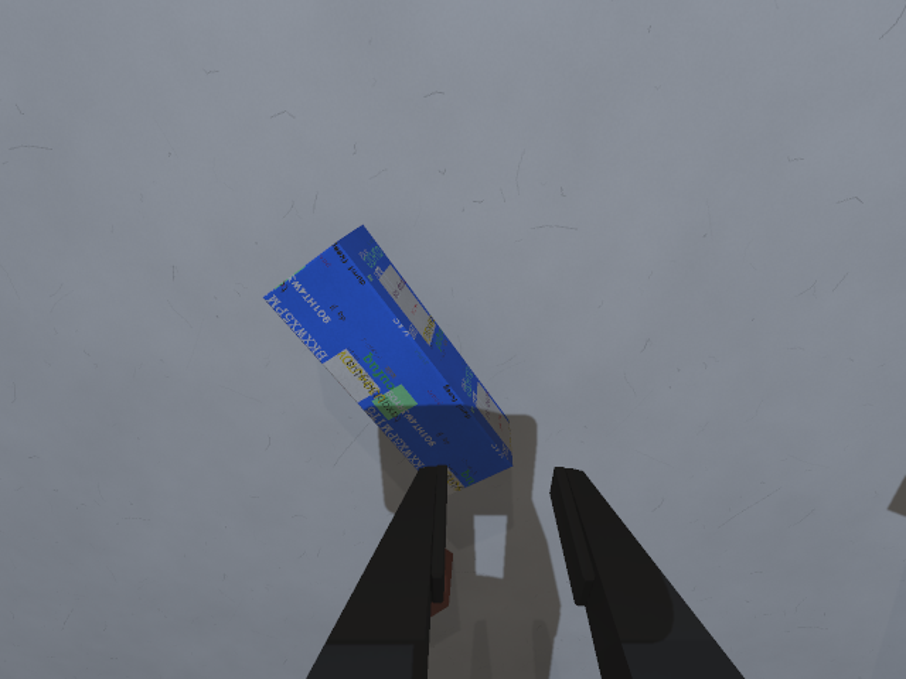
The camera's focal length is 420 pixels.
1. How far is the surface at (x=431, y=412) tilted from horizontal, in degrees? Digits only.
0
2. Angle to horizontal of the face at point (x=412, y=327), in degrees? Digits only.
89
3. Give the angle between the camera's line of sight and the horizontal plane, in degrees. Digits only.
64
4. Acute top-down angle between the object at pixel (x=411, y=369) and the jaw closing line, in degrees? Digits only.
55
